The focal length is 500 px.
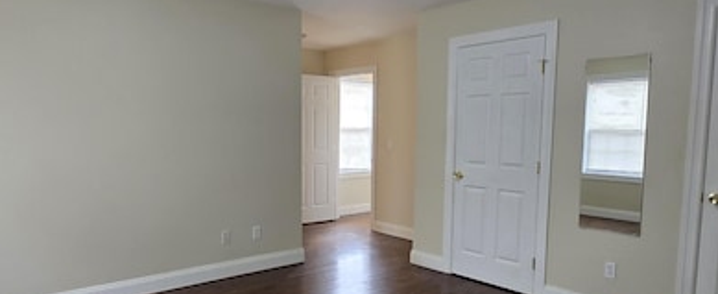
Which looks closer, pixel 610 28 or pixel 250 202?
pixel 610 28

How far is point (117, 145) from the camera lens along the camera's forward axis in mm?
3706

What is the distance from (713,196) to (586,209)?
0.80m

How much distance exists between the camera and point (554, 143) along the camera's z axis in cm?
370

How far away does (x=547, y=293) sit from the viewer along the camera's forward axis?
3.71 m

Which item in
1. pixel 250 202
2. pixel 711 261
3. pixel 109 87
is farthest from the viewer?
pixel 250 202

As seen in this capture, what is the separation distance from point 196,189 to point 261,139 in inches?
28.6

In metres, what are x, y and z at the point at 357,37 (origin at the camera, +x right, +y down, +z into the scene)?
(-0.02, -1.30, 6.07)

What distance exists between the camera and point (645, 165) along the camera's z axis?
10.6ft

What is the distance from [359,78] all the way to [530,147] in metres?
3.78

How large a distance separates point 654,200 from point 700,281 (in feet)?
1.81

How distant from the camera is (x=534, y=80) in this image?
382 centimetres

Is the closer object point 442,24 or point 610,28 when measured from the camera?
point 610,28

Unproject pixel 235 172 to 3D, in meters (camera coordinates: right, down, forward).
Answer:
(-1.08, 0.23, 4.35)

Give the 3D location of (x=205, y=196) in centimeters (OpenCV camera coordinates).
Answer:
(-128, 43, 418)

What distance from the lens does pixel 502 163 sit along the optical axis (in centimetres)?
405

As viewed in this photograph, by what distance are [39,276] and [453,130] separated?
3348mm

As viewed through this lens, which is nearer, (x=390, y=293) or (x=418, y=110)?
(x=390, y=293)

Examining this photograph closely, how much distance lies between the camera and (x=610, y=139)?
341 cm

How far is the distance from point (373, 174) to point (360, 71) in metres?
1.34

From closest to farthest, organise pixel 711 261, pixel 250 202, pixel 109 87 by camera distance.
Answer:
pixel 711 261
pixel 109 87
pixel 250 202

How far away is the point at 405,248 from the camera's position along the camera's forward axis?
5.41 m

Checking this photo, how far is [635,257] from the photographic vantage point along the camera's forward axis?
10.7ft
